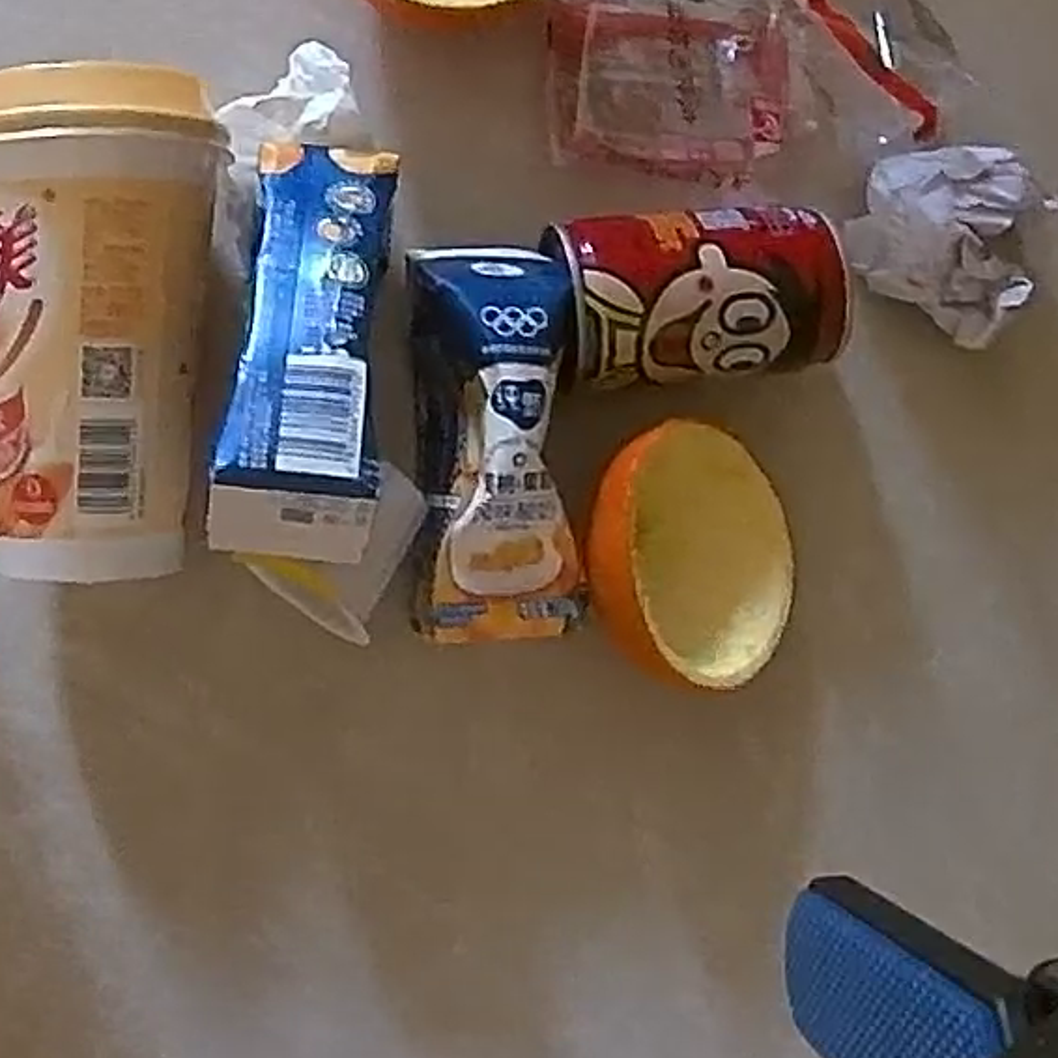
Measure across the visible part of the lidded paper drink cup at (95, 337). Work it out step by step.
True size ≈ 14.1 cm
Edge pixels: (74, 62), (114, 582)
Size in the image = √((114 − 74)² + (582 − 62)²) = 522 px
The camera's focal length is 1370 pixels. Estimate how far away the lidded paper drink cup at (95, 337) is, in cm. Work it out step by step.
Distance from the camera = focal length × true size / size in the image = 1370 × 14.1 / 522 = 37.0 cm
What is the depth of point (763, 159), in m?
0.417
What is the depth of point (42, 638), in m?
0.411
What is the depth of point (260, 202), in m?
0.384
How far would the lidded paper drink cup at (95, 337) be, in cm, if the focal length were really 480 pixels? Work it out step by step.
Distance from the camera = focal length × true size / size in the image = 480 × 14.1 / 522 = 13.0 cm
